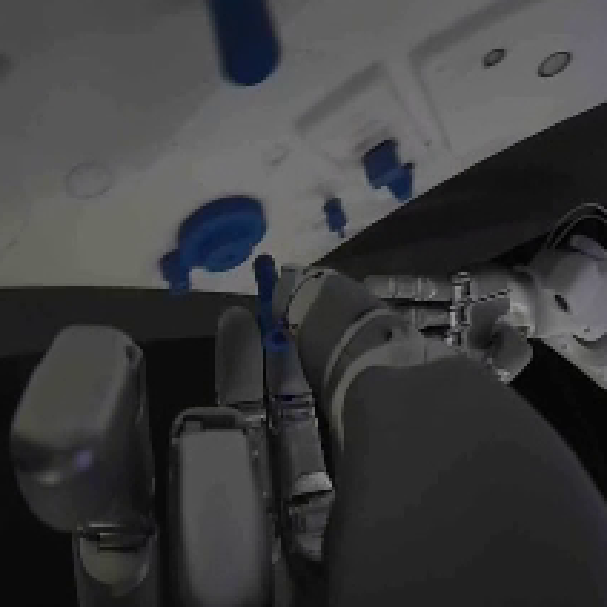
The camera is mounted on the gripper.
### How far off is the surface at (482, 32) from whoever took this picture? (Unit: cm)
16.9 cm

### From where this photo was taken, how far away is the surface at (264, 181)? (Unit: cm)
24.6 cm

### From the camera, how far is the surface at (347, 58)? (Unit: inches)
7.0 in

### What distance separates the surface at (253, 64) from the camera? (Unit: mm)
98 mm

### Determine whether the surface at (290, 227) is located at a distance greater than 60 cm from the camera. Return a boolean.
false

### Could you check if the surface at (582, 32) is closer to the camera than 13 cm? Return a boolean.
false

